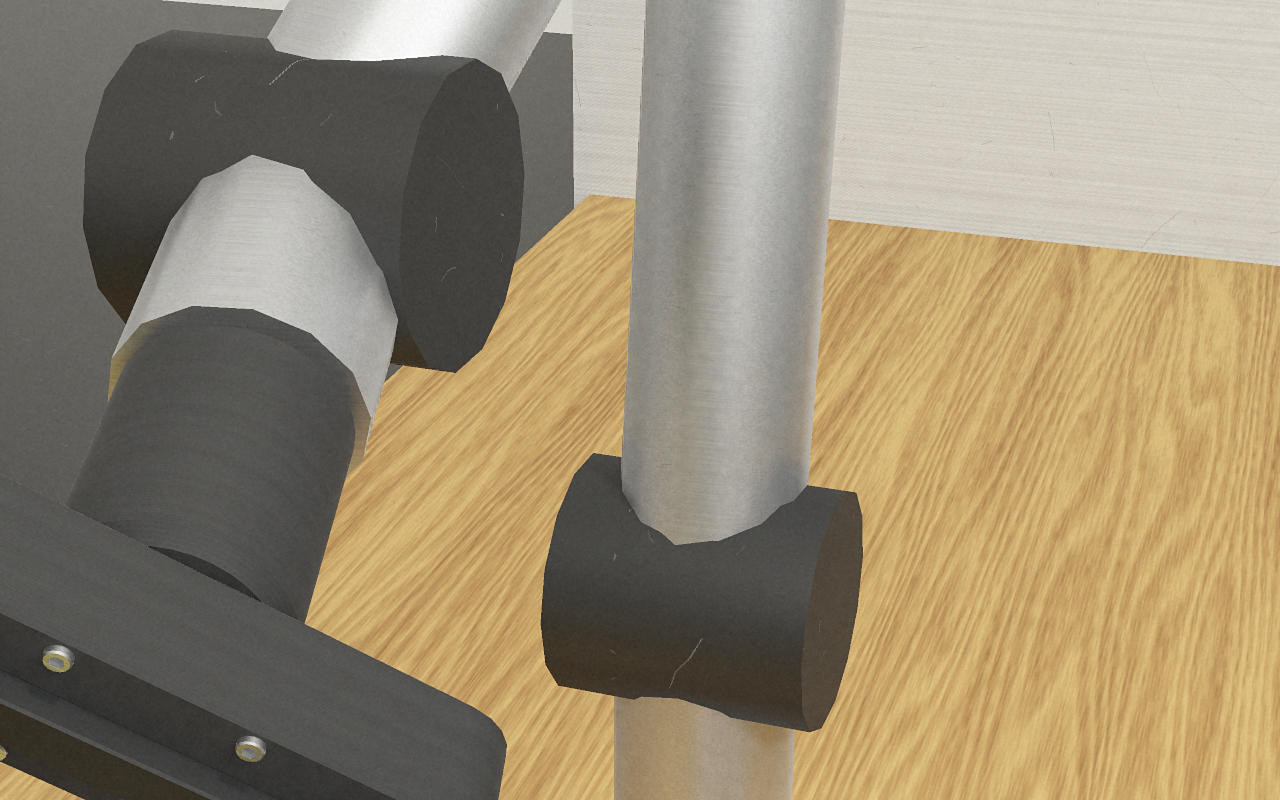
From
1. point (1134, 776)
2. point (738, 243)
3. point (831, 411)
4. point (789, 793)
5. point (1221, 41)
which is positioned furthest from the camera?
point (1221, 41)

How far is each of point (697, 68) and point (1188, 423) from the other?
0.685 meters

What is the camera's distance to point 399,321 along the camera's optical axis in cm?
43.9

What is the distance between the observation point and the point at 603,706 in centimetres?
89.4

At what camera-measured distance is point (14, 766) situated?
361 mm

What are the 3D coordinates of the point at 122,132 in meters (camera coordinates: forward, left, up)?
(0.449, 0.107, 0.055)

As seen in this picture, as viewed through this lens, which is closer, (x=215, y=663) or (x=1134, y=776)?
(x=215, y=663)

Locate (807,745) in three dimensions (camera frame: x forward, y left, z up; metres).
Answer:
(0.868, -0.067, -0.138)

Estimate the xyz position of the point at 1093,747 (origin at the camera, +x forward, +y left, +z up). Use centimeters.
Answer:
(86.7, -18.1, -13.8)

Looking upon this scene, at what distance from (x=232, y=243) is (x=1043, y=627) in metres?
0.611

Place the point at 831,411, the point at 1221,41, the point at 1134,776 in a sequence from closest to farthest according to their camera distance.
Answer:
the point at 1134,776 → the point at 831,411 → the point at 1221,41

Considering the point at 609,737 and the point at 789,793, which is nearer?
the point at 789,793

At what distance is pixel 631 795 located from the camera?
2.001ft

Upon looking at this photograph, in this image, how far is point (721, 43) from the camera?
1.759ft

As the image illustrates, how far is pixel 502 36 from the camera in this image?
0.466m

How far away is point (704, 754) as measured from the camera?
1.942 feet

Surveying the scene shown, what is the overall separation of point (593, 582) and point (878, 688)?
14.12 inches

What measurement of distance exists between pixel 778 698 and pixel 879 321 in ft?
2.435

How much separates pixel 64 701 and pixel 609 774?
51.6 centimetres

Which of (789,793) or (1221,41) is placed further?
(1221,41)

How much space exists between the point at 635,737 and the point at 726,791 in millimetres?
29

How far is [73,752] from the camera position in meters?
0.347

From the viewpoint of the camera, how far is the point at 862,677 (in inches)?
36.07
